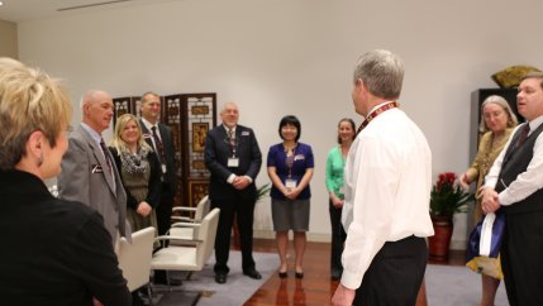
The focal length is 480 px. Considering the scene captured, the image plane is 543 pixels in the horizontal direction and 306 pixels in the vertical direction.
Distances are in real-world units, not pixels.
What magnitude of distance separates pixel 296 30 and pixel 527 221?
14.4 feet

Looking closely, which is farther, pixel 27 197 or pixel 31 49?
pixel 31 49

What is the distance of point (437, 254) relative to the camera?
18.7 feet

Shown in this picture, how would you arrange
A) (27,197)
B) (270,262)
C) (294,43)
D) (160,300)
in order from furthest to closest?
(294,43)
(270,262)
(160,300)
(27,197)

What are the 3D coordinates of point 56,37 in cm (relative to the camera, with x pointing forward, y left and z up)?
(794, 360, 193)

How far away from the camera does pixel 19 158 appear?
0.99 metres

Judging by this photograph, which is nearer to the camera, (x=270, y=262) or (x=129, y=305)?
(x=129, y=305)

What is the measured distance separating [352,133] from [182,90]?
3.36 meters

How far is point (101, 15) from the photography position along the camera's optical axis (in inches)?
300

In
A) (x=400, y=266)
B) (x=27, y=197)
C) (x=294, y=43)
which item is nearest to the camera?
(x=27, y=197)

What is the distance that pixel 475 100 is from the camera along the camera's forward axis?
19.3ft

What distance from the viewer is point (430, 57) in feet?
20.2

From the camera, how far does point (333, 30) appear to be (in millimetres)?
6466

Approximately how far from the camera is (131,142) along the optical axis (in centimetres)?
390

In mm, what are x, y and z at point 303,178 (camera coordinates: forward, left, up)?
(4817, -313, -261)

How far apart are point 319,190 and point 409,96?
1681mm

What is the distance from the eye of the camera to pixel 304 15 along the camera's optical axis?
656cm

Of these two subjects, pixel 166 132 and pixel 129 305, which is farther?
pixel 166 132

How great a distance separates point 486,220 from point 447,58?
3515mm

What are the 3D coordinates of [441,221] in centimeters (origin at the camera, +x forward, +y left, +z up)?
(570, -198, -81)

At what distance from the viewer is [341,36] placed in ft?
21.1

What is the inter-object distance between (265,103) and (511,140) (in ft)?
13.2

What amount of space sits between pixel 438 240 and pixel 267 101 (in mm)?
2869
